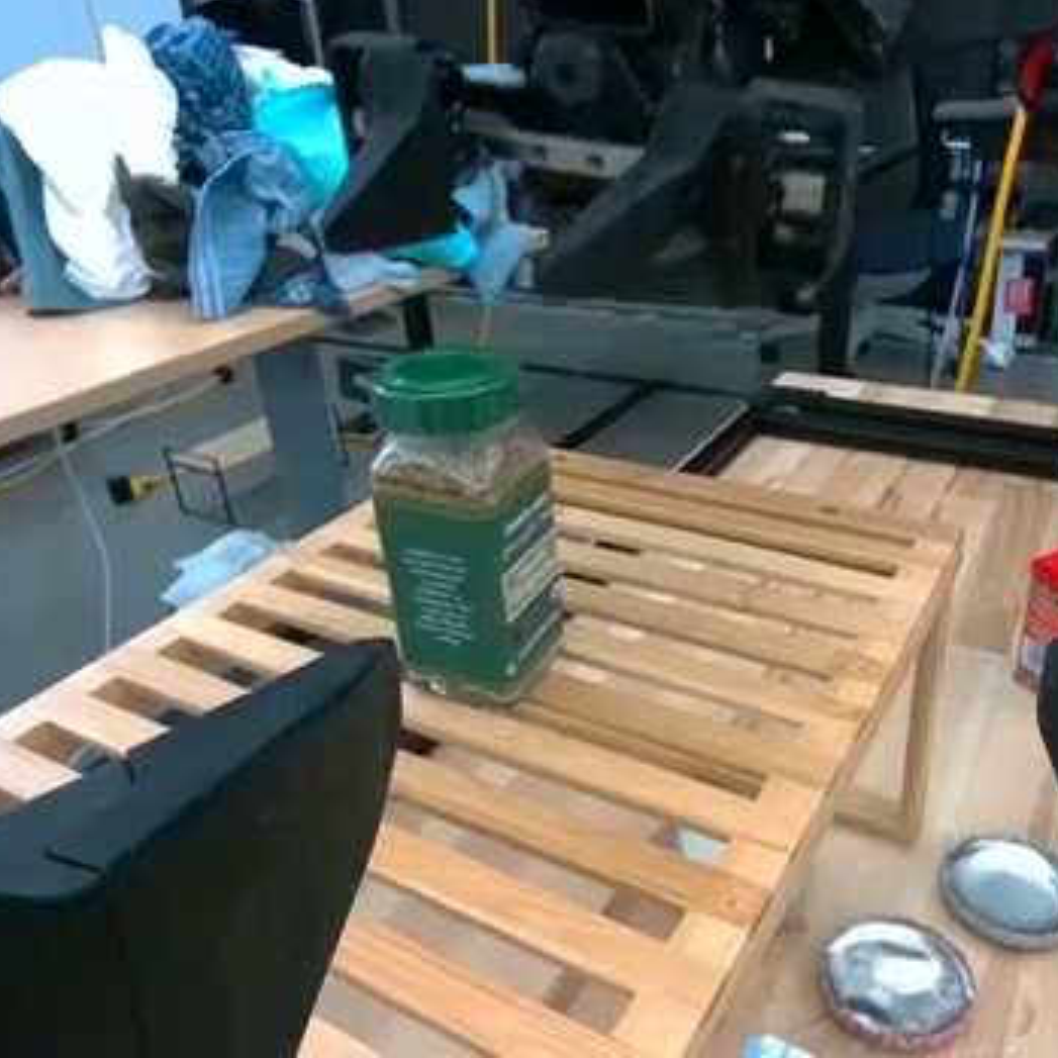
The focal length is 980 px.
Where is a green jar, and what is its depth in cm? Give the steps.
Location: (465, 507)
Endpoints: (444, 351), (486, 700)
Size in the image = sqrt((486 - 444)^2 + (700 - 351)^2) = 352 px
True size ≈ 10.9 cm
Depth = focal length * true size / size in the image = 980 * 10.9 / 352 = 30.3 cm
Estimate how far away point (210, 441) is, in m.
2.522
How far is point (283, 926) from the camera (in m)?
0.080
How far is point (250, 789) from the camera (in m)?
0.073
